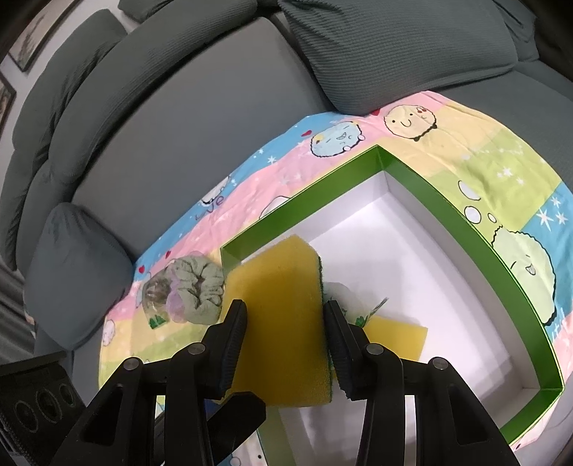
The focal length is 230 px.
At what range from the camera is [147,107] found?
0.419 m

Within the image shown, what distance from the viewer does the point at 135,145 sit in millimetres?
457

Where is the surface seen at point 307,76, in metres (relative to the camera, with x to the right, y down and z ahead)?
(0.052, -0.379, 0.453)

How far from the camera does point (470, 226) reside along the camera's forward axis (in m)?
0.117

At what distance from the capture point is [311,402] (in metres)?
0.087

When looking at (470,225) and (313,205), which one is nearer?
(470,225)

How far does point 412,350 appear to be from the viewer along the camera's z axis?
5.14 inches

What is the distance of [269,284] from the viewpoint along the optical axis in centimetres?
11.2

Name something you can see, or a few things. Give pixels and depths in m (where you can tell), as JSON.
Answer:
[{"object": "green box", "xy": [470, 231], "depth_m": 0.119}, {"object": "yellow sponge", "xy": [282, 309], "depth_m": 0.103}, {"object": "crumpled green cloth", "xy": [198, 286], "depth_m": 0.284}, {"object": "patterned sheet", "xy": [470, 150]}]

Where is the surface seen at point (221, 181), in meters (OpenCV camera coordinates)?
(-0.164, -0.132, 0.548)

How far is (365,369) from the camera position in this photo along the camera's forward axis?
66 millimetres

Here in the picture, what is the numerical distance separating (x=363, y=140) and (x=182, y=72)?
0.438 metres

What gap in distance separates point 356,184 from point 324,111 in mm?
368

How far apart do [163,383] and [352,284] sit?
190 mm

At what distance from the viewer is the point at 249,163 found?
0.486 meters

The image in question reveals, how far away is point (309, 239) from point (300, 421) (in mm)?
198

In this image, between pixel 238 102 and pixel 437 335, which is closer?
pixel 437 335

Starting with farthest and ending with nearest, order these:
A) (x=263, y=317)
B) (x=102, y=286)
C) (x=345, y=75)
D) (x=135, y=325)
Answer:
(x=102, y=286) → (x=135, y=325) → (x=345, y=75) → (x=263, y=317)
